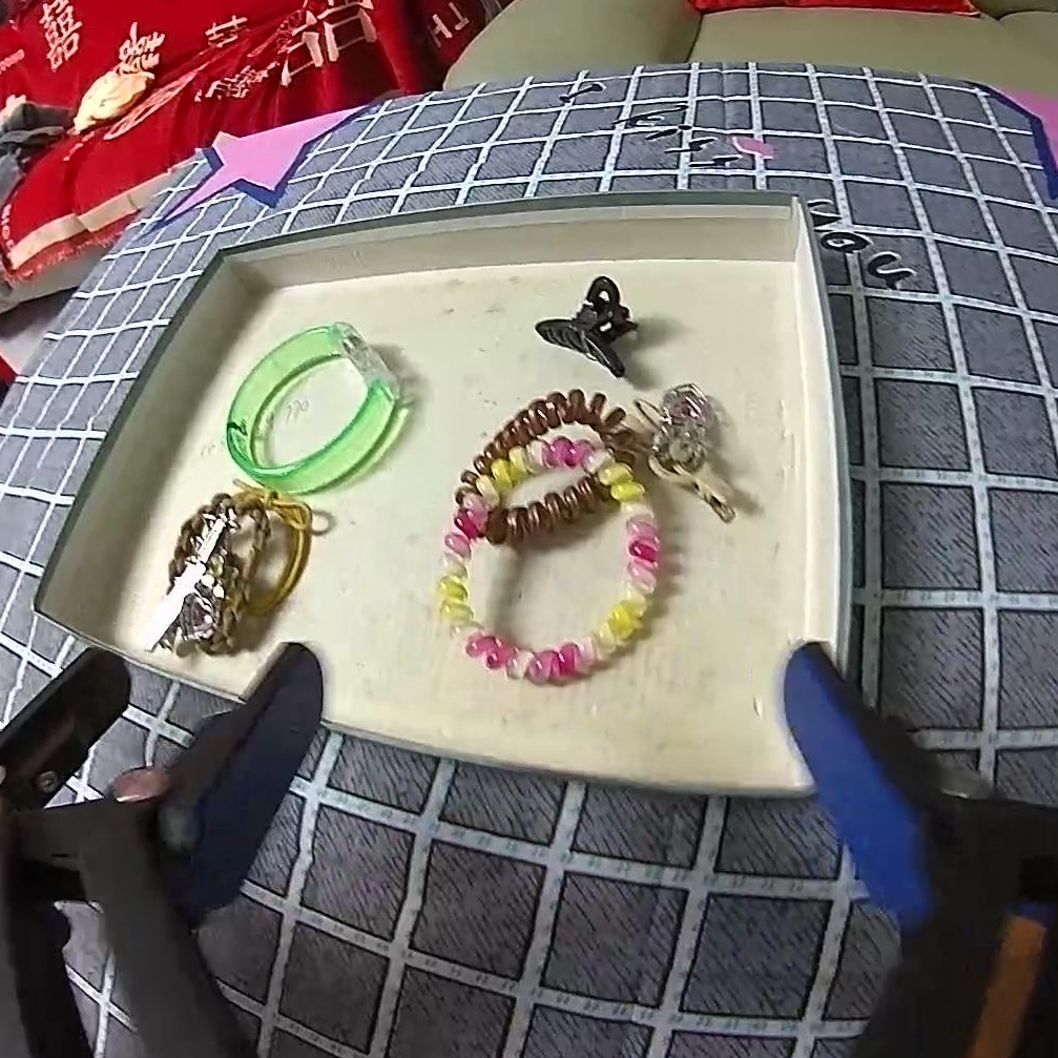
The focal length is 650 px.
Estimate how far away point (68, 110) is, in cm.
130.6
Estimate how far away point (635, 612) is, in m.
0.180
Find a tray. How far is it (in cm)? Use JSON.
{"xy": [722, 285], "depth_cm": 24.5}
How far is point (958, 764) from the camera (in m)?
0.141
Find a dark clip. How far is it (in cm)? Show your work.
Location: (599, 323)
Opposite edges: (578, 352), (615, 283)
Size in pixels = √((615 − 578)² + (352 − 283)²) = 78 px
Physical size ≈ 2.9 cm
Distance from the camera = focal length × physical size / size in pixels = 650 × 2.9 / 78 = 24.2 cm
